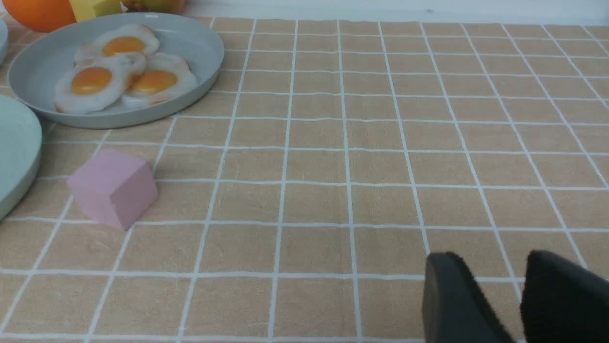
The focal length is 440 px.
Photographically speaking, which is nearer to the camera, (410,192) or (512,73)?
(410,192)

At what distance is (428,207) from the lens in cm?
30.3

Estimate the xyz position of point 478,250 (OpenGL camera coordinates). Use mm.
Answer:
(110, -50, -276)

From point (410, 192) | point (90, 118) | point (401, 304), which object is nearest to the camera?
point (401, 304)

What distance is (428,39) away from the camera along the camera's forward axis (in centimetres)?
48.0

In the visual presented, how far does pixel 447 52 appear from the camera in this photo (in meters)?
0.460

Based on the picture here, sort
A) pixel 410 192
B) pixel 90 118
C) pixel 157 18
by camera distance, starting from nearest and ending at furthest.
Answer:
pixel 410 192 < pixel 90 118 < pixel 157 18

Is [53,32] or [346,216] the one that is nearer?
[346,216]

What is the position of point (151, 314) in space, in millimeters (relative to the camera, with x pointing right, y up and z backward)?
(-84, -79, -246)

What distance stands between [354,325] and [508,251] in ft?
0.371

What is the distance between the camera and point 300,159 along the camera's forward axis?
339 mm

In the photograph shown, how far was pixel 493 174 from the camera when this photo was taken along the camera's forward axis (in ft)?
1.072

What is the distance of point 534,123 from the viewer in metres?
0.372

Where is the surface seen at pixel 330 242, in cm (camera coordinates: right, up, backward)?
(1.6, -4.6, -28.1)

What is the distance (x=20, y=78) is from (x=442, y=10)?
1.454 ft

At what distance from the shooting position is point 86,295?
0.254m

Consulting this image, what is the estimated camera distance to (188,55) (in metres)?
0.446

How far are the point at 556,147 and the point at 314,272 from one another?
0.227 m

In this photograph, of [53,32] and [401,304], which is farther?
[53,32]

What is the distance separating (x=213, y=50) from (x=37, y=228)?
233mm

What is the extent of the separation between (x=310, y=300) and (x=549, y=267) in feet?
0.550

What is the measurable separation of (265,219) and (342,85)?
0.577 feet

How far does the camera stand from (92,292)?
0.839 ft
